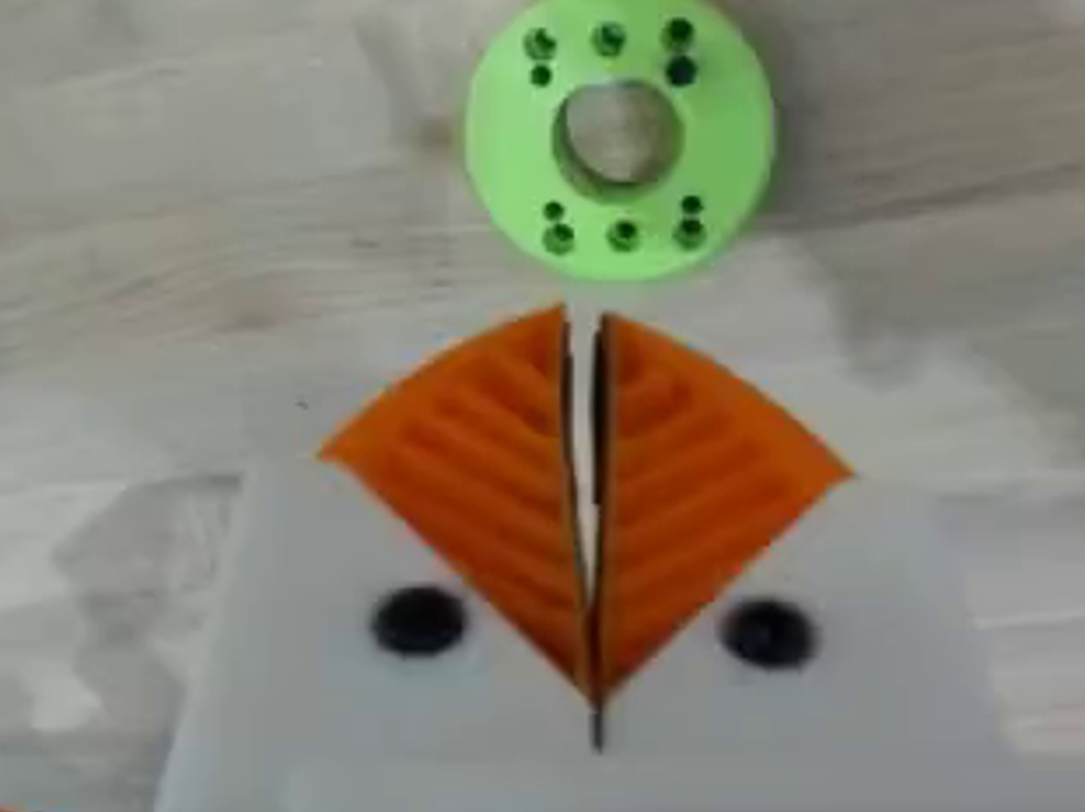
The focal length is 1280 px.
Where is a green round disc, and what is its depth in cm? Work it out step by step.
Position in the image: (621, 29)
Edge pixels: (467, 127), (771, 127)
Span in pixels = 771 − 467 = 304 px
Actual span ≈ 8.6 cm
Distance from the camera = focal length × actual span / span in pixels = 1280 × 8.6 / 304 = 36.2 cm
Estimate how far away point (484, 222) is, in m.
0.40
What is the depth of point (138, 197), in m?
0.41
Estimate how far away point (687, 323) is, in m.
0.40
